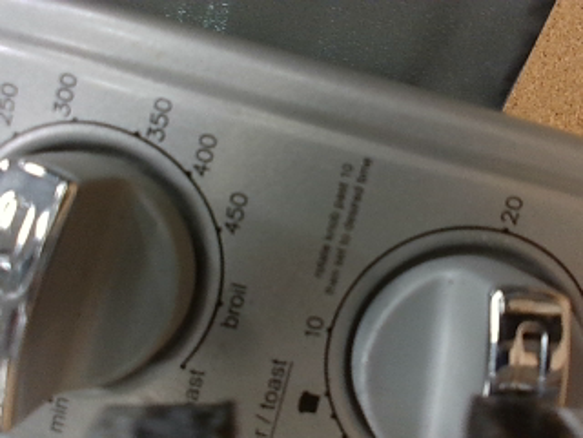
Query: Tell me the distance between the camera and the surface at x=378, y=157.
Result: ~8.3 cm
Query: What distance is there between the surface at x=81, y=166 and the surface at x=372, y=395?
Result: ~5.2 cm
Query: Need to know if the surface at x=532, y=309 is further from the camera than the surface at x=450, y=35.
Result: no
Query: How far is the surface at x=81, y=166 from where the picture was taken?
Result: ~7.0 cm
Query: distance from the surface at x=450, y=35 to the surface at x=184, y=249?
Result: ~30.1 cm
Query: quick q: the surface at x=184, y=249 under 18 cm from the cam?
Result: yes
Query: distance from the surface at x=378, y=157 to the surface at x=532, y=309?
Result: ~3.0 cm
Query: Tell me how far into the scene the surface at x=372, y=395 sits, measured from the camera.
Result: ~8.4 cm
